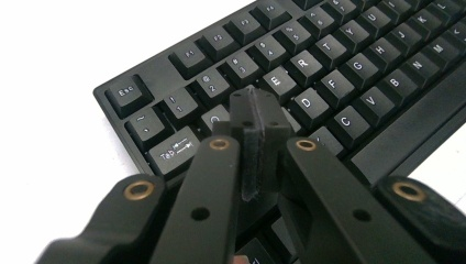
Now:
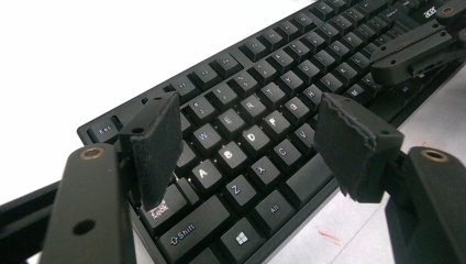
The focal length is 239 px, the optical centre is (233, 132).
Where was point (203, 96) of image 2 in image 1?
[244, 51]
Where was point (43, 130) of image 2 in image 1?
[56, 92]
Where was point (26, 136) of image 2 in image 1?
[39, 99]
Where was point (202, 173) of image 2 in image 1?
hidden
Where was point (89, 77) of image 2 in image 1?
[106, 31]
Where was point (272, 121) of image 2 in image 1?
[331, 83]
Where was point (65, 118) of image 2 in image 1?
[80, 79]
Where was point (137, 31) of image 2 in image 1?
out of view
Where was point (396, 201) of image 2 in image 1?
on the gripper
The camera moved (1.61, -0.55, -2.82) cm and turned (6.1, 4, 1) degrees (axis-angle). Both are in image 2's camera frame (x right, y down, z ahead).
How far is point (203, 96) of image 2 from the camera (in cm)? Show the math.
Same point in image 1: (244, 51)
Lens distortion: small
With the camera's turn undone = (244, 51) rotated by (-6.1, -4, -1) degrees = (226, 78)
Disparity in x = 226 - 203 = 23 px
Pixels from centre = 226 - 233 = -7 px
Depth = (focal length · move right - pixels from centre · move ahead) / disparity = (239 · 1.61 - (-7) · (-2.82)) / 23 = (384.79 - 19.74) / 23 = 365.05 / 23 = 15.9 cm
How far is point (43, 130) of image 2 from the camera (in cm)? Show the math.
Same point in image 1: (56, 92)
Lens distortion: small
With the camera's turn undone = (56, 92) rotated by (-6.1, -4, -1) degrees = (31, 120)
Disparity in x = 31 - 43 = -12 px
Pixels from centre = 31 - 233 = -202 px
Depth = (focal length · move right - pixels from centre · move ahead) / disparity = (239 · 1.61 - (-202) · (-2.82)) / (-12) = (384.79 - 569.64) / (-12) = -184.85 / (-12) = 15.4 cm
